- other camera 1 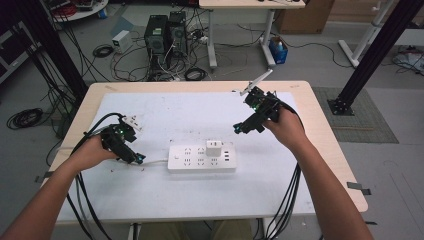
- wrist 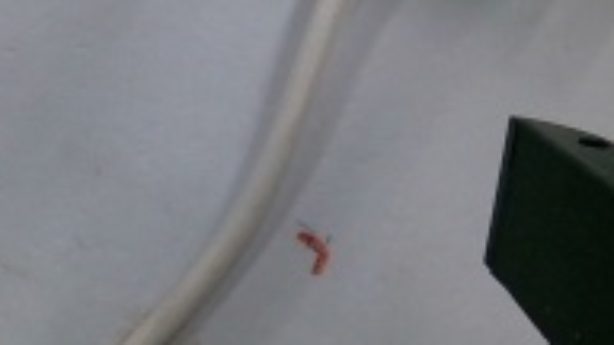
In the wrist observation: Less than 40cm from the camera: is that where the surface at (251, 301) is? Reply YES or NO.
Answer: YES.
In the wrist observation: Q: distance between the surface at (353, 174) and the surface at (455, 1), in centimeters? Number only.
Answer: 5.2
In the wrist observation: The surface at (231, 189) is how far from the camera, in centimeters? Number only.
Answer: 17.5
